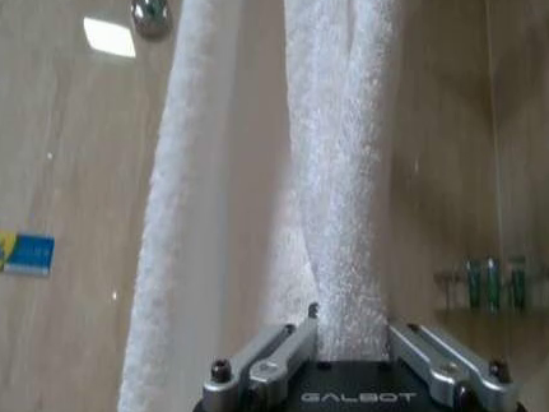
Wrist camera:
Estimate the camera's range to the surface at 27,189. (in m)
About 0.938 metres from the camera.
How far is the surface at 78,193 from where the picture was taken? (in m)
The depth is 0.948 metres.
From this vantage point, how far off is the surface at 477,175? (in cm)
About 108.3 centimetres.
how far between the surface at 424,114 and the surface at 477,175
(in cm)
My estimate is 19.2 centimetres.
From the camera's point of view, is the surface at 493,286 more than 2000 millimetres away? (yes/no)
no
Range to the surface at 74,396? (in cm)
Estimated at 87.9 centimetres.
